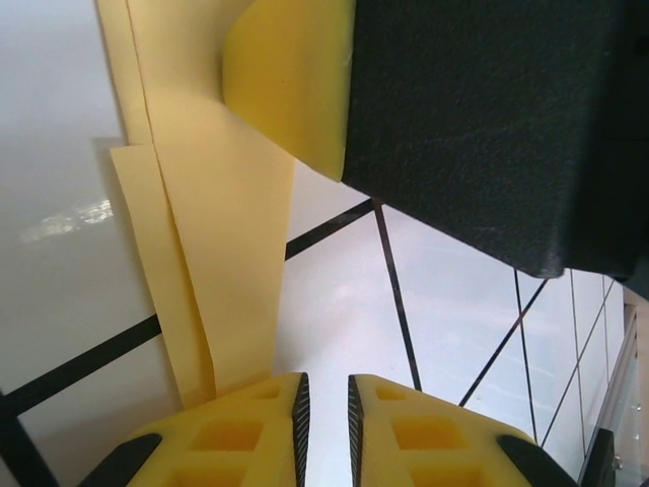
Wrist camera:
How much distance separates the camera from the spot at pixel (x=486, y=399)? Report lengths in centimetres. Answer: 19 cm
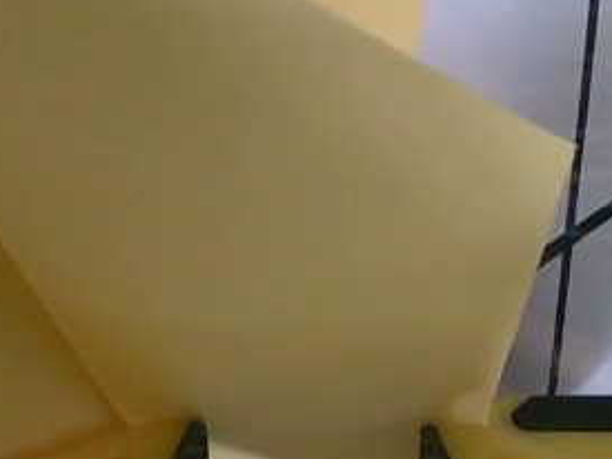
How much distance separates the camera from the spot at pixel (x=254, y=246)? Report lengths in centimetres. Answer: 8 cm
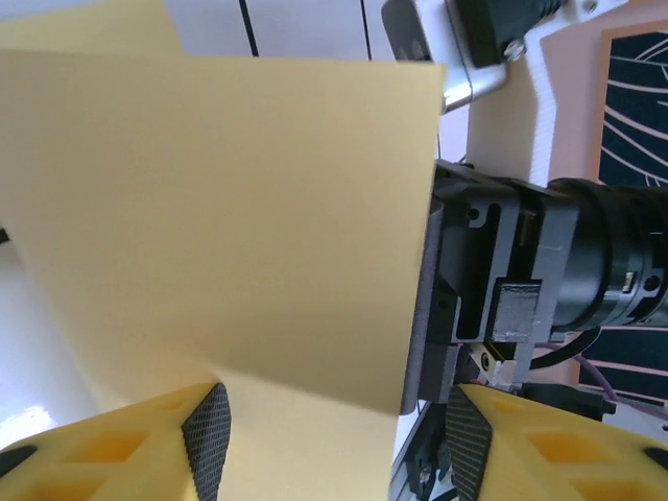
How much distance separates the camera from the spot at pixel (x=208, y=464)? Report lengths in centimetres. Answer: 8 cm
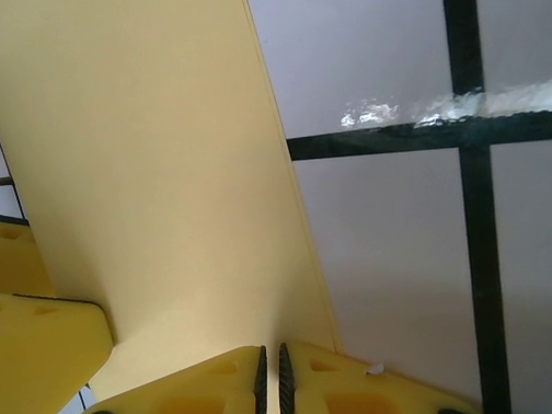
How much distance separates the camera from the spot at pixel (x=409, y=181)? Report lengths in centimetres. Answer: 6 cm
